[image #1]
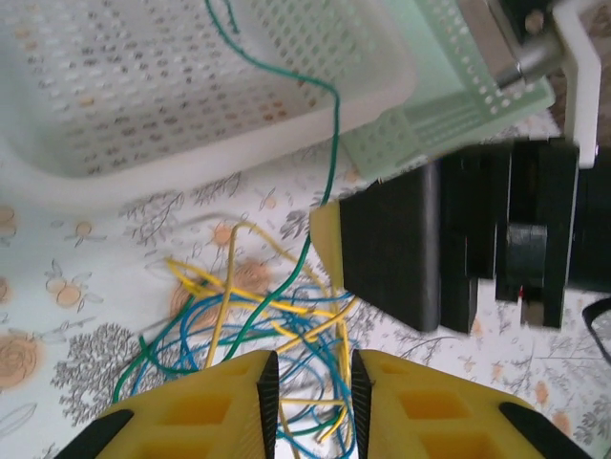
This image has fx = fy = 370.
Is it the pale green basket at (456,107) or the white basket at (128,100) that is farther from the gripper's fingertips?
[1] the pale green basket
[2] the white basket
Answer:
1
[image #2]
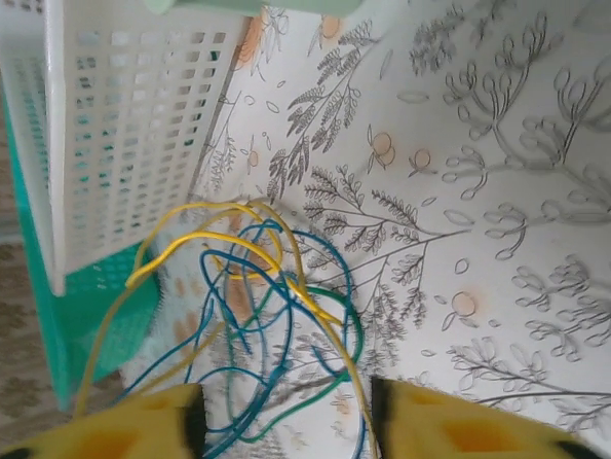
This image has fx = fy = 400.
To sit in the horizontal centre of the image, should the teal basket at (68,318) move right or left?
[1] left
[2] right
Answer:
2
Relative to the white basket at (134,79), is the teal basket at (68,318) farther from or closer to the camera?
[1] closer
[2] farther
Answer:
2
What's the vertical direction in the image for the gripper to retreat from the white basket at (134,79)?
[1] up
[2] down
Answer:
2
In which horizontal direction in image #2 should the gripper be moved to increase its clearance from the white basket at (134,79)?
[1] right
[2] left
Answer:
1
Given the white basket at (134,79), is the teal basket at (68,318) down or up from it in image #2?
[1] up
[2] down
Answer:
2
